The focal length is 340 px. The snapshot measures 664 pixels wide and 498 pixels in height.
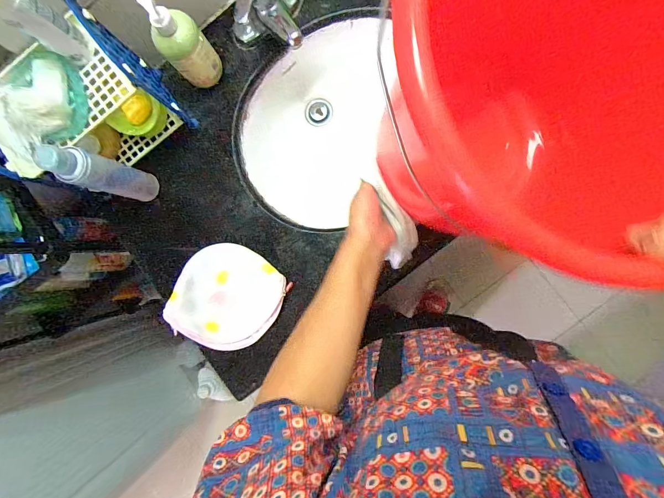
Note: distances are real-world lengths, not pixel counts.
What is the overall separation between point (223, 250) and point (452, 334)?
40.0 cm

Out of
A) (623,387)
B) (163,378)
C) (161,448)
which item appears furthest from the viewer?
(163,378)

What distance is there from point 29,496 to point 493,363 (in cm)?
88.1

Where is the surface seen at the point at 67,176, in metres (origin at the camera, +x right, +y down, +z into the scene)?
(-0.355, -0.098, 0.449)

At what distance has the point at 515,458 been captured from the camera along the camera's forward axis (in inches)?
7.87

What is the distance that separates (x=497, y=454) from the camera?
202 mm

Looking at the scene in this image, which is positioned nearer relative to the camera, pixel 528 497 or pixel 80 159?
pixel 528 497

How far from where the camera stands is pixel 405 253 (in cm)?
47.8

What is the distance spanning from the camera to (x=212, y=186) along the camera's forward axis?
62.3cm

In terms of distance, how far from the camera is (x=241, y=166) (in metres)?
0.625

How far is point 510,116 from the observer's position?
472 millimetres

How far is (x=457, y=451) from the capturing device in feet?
0.674

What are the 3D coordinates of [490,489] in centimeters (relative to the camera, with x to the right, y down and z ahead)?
(8.6, 13.1, 18.3)

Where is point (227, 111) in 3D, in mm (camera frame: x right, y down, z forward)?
(-193, -255, 619)

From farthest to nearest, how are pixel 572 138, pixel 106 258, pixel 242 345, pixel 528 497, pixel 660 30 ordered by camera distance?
1. pixel 106 258
2. pixel 242 345
3. pixel 572 138
4. pixel 660 30
5. pixel 528 497

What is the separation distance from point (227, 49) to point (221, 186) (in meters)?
0.247

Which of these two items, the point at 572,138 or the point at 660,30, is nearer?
the point at 660,30

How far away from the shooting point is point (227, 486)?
0.809ft

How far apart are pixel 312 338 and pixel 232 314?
280 mm

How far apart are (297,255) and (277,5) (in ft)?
1.348

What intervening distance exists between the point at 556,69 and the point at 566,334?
1.194 meters

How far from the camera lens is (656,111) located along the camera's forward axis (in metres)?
0.363

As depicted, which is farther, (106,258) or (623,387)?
(106,258)
